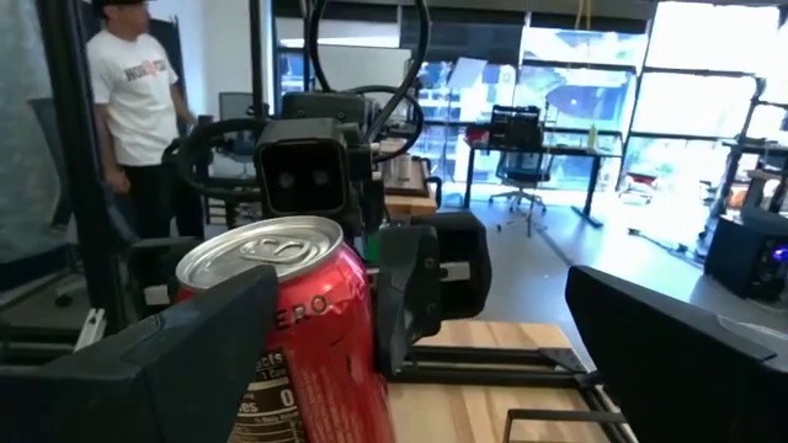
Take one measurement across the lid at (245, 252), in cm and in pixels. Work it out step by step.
True span ≈ 5.4 cm
Endpoints: (182, 259), (340, 244)
Apparent span = √((340 − 182)² + (259 − 244)²) = 159 px
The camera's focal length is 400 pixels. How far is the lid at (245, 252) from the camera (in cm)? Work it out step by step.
Distance from the camera = focal length × true span / apparent span = 400 × 5.4 / 159 = 13.6 cm
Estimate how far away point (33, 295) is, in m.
2.22
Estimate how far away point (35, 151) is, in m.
2.24
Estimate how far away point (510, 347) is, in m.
0.73
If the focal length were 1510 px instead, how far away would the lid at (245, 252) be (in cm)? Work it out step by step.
Distance from the camera = focal length × true span / apparent span = 1510 × 5.4 / 159 = 51.3 cm
